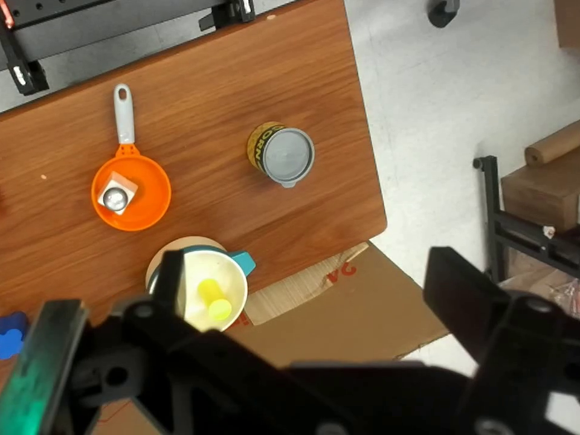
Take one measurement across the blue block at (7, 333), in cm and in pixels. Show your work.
Physical size ≈ 5.5 cm
Endpoints: (0, 358), (15, 311)
Apparent size = √((15 - 0)² + (358 - 311)²) = 49 px
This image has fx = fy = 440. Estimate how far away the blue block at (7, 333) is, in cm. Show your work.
Depth = focal length × physical size / apparent size = 440 × 5.5 / 49 = 49.4 cm
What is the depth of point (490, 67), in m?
1.406
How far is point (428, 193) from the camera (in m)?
1.513
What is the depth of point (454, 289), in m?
0.141
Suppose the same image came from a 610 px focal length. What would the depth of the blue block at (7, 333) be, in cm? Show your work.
Depth = focal length × physical size / apparent size = 610 × 5.5 / 49 = 68.5 cm
